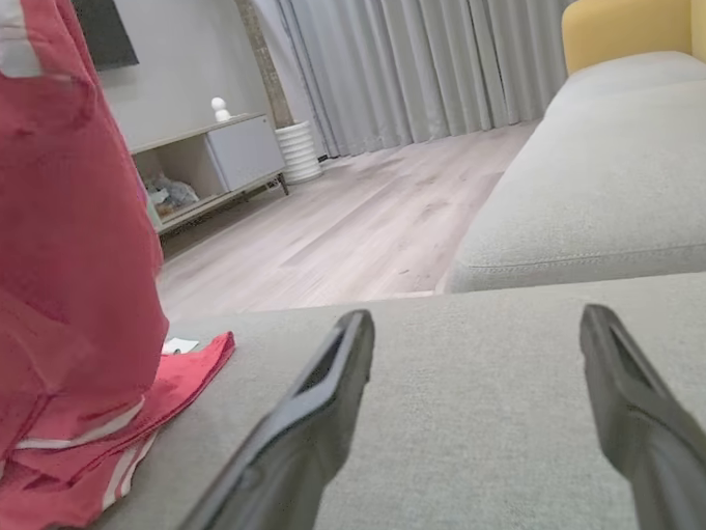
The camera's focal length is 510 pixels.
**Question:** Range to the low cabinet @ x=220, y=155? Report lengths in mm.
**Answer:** 2834 mm.

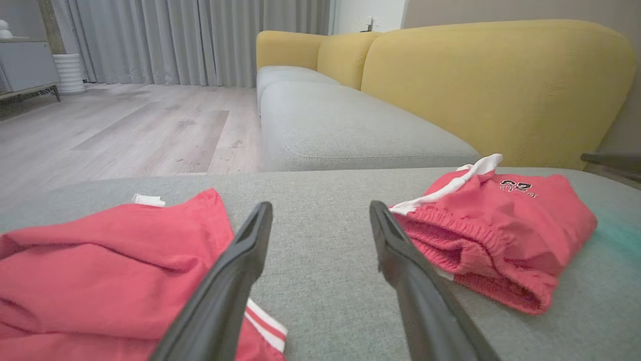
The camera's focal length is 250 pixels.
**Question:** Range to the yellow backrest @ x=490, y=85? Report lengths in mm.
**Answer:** 674 mm.

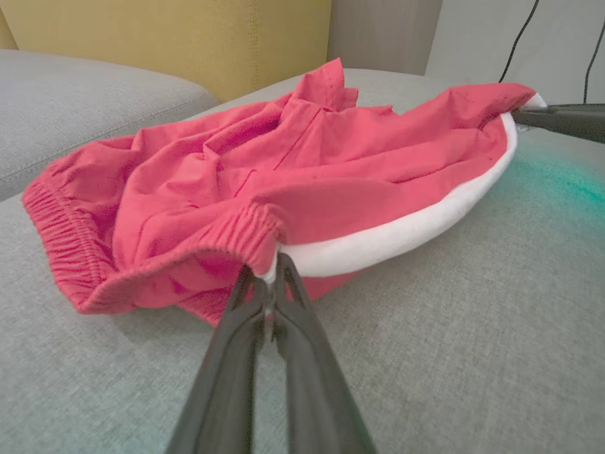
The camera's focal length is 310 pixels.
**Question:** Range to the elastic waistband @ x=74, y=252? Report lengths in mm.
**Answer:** 130 mm.

